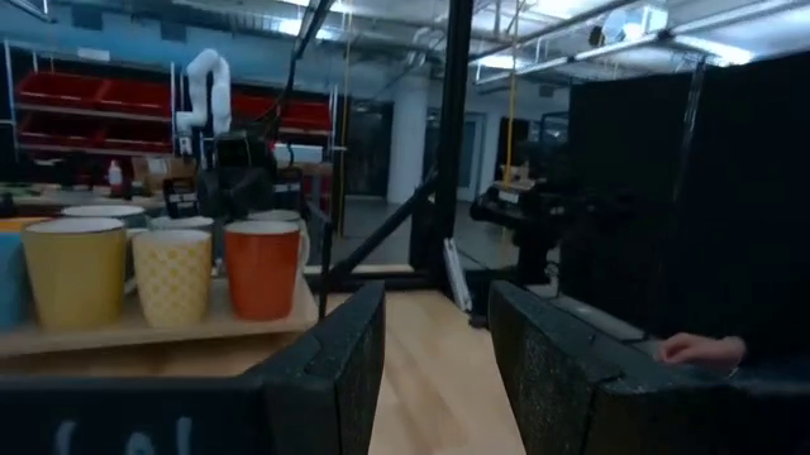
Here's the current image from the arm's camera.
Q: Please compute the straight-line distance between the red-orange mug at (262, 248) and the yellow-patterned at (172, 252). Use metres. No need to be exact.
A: about 0.10 m
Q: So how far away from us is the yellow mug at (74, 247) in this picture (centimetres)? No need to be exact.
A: about 44 cm
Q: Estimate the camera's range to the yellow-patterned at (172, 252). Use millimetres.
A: about 466 mm
